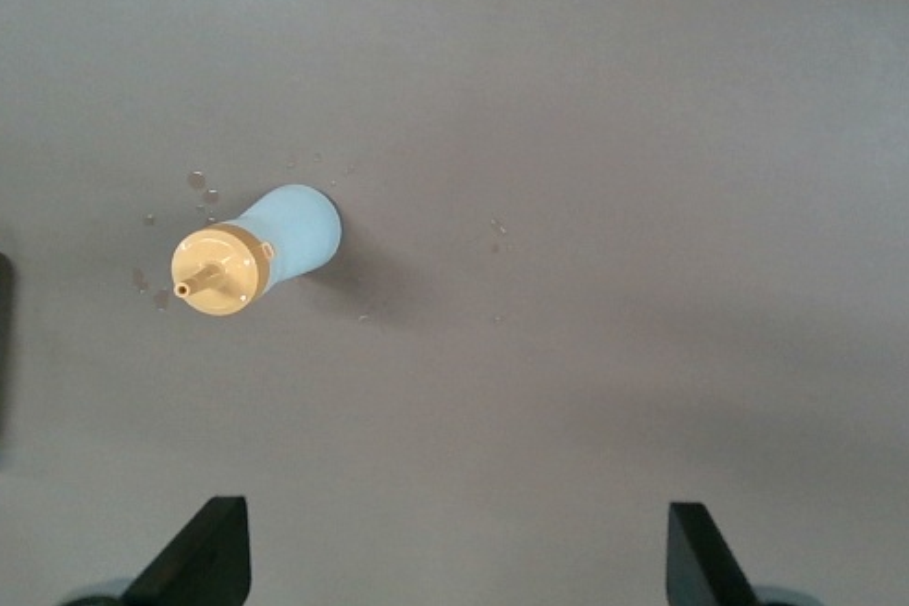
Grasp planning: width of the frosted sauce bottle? 4.7 centimeters
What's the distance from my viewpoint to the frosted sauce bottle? 47.4 centimeters
